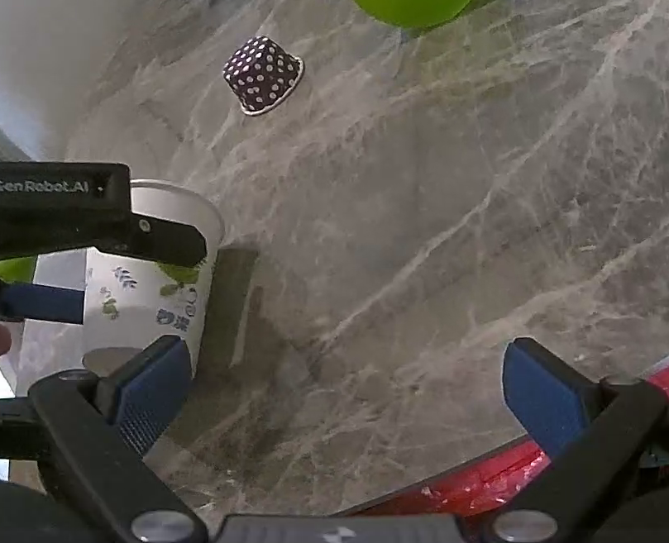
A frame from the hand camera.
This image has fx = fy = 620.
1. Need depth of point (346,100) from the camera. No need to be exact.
13 inches
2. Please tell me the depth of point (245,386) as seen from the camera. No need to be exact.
10 inches
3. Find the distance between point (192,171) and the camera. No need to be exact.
15 inches
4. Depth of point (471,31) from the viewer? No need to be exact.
11 inches
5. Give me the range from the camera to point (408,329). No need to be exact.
9 inches
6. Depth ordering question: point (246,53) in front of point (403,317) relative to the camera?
No
